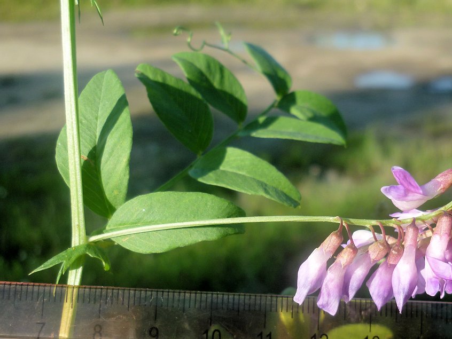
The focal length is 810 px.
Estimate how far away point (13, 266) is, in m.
0.245
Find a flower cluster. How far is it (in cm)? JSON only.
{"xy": [410, 246], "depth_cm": 13.8}
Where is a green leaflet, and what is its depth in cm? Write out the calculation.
Pixel: (101, 143)
Edge pixels: (99, 214), (104, 71)
Span in the image = sqrt((104 - 99)^2 + (214 - 71)^2) = 143 px
Real span ≈ 2.8 cm
Depth = focal length * real span / span in the image = 810 * 2.8 / 143 = 15.9 cm
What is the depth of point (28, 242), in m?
0.260
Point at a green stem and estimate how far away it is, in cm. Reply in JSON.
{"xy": [272, 218], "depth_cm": 14.1}
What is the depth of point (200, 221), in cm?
14.6
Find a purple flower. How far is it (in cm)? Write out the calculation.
Pixel: (406, 268)
Edge pixels: (399, 312), (414, 222)
Span in the image = sqrt((414 - 399)^2 + (312 - 222)^2) = 91 px
Real span ≈ 1.5 cm
Depth = focal length * real span / span in the image = 810 * 1.5 / 91 = 13.4 cm
